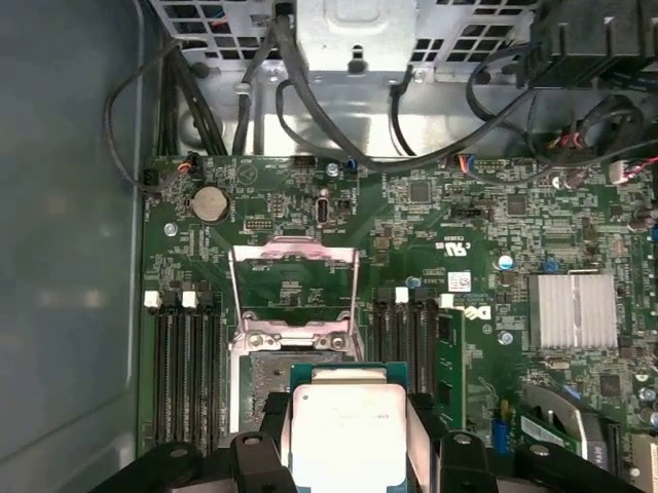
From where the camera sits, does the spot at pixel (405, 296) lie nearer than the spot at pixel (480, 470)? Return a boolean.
False

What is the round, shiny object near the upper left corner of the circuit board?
A coin cell battery

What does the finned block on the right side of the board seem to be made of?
Silvery metal

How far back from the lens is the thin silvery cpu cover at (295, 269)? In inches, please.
9.3 inches.

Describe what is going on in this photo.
A black gripper is holding a square computer processor over a green motherboard inside an open metal computer case. The processor socket is open, with memory slots on both sides of it. Black cables run across the top of the board.

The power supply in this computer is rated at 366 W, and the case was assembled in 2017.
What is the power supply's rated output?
366 W

